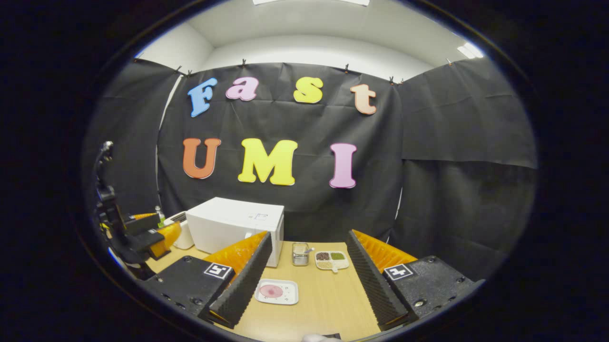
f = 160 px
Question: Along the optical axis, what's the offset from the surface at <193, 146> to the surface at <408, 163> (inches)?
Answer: ~5.1 inches

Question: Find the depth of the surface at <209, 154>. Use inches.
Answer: ~32.8 inches

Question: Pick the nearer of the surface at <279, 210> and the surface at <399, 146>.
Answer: the surface at <279, 210>

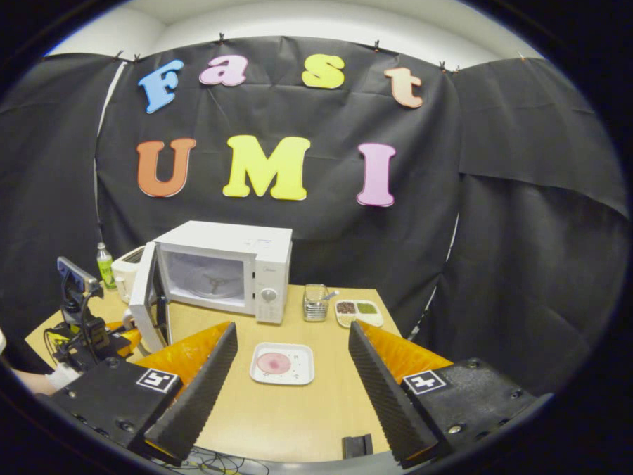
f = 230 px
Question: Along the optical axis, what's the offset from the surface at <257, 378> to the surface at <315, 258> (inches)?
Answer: ~24.6 inches

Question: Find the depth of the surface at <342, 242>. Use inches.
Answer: ~40.5 inches

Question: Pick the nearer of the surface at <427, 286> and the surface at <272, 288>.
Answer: the surface at <272, 288>

